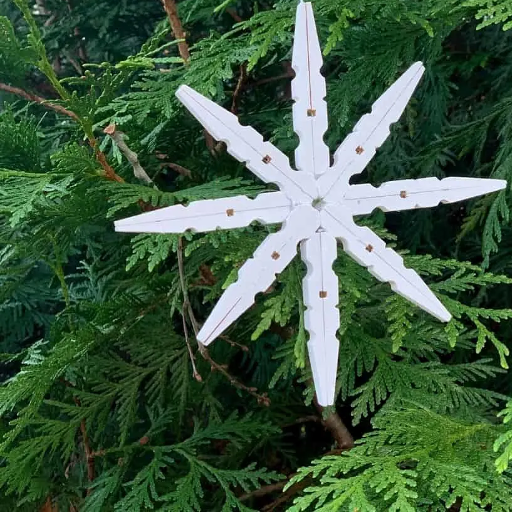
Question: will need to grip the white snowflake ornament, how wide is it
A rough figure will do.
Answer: 6 inches

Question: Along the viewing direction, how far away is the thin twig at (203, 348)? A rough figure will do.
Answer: 20 inches

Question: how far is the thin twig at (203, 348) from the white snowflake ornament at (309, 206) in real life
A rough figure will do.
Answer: 5 inches

